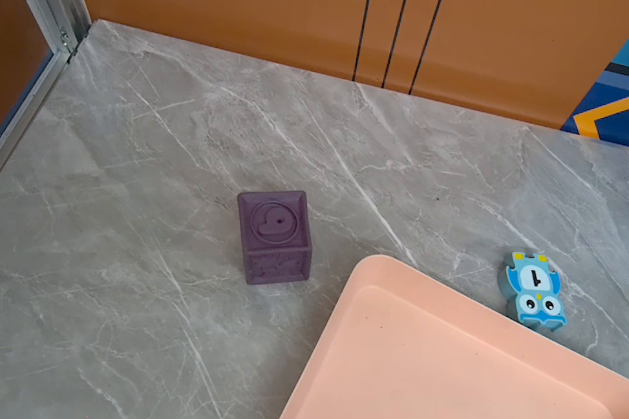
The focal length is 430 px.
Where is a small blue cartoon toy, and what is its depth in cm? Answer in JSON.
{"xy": [526, 279], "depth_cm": 40.5}
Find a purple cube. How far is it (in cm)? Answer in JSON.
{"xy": [272, 214], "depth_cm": 35.2}
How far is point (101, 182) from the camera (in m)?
0.398
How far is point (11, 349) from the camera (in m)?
0.325
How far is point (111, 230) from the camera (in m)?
0.379
